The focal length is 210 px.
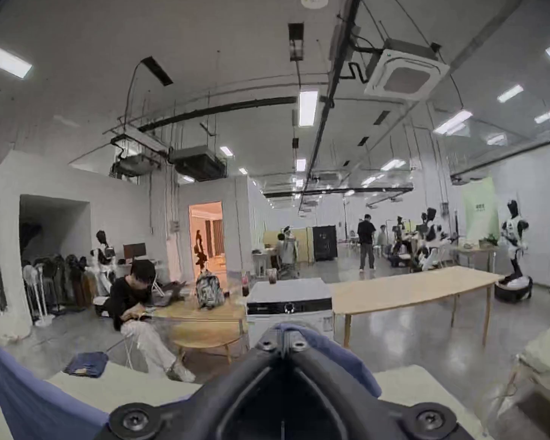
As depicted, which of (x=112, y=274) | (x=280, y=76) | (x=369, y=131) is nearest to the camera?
(x=112, y=274)

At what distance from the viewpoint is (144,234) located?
218.37 inches

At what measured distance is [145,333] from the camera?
1355 millimetres

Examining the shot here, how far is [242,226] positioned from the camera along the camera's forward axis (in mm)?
6351

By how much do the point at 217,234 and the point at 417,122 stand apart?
24.048ft

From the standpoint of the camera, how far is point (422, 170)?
5.271 metres

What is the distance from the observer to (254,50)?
377.4cm

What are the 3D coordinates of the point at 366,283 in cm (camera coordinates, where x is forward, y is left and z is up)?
(186.0, -87.4, -59.9)

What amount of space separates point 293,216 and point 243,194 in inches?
105.04

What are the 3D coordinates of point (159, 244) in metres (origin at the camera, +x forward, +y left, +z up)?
(5.676, 3.371, -0.653)

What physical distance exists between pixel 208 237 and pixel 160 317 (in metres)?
5.366

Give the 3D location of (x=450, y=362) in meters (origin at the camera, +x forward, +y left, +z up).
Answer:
(1.231, -1.638, -1.283)

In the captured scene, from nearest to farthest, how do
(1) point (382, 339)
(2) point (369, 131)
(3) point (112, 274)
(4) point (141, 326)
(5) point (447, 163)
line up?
1. (4) point (141, 326)
2. (1) point (382, 339)
3. (3) point (112, 274)
4. (5) point (447, 163)
5. (2) point (369, 131)

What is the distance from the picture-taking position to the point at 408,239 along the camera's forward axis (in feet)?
18.333

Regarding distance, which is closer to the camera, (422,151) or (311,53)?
(311,53)

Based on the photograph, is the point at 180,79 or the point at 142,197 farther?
the point at 142,197

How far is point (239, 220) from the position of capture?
6368 mm

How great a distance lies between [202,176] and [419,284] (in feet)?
19.742

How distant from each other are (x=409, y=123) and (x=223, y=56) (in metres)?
5.655

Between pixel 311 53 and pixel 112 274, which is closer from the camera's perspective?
pixel 112 274

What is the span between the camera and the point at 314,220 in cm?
827.6

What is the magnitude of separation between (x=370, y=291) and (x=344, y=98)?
6198 millimetres

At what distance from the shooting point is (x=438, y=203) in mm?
5098
